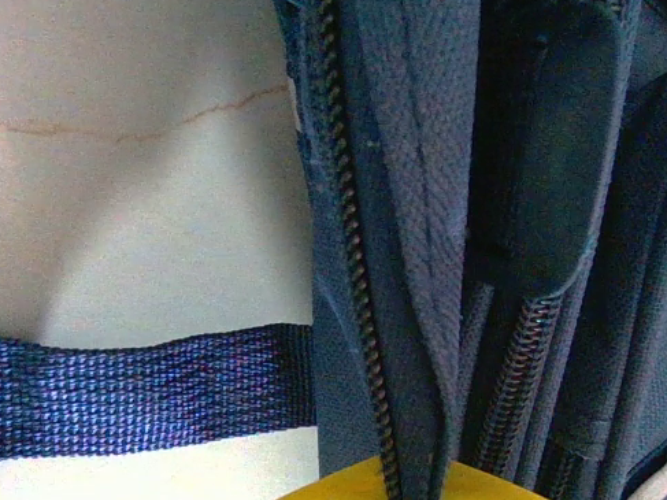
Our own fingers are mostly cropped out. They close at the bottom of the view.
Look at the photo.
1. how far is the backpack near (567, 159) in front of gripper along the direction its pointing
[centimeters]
Around 2.5 cm
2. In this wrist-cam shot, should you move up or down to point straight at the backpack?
Up
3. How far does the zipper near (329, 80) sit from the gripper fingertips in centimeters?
Around 6.7 cm
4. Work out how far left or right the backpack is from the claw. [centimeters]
2.7 cm right
